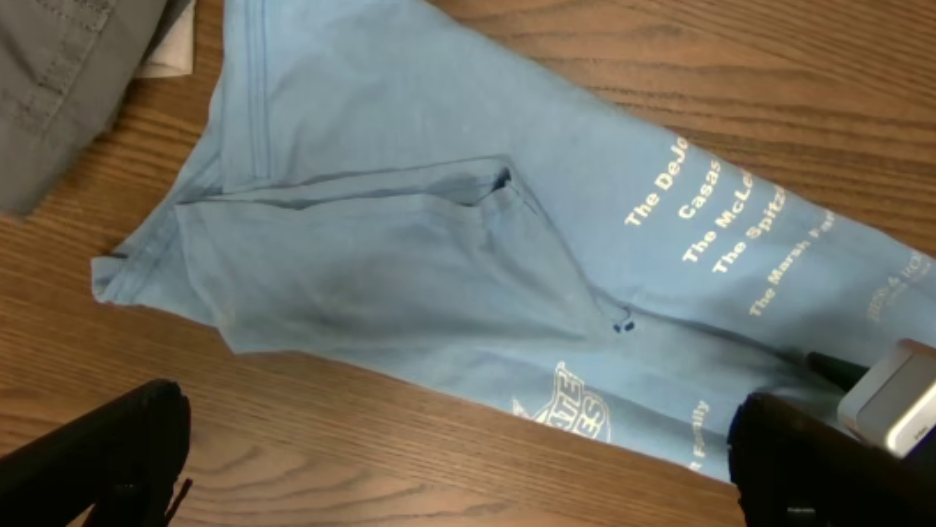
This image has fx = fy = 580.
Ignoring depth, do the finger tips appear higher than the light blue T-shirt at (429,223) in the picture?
no
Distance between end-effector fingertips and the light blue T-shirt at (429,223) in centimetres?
20.4
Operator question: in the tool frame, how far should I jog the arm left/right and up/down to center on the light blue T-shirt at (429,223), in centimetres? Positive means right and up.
(-1.8, -6.5)
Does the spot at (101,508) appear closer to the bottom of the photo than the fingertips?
yes
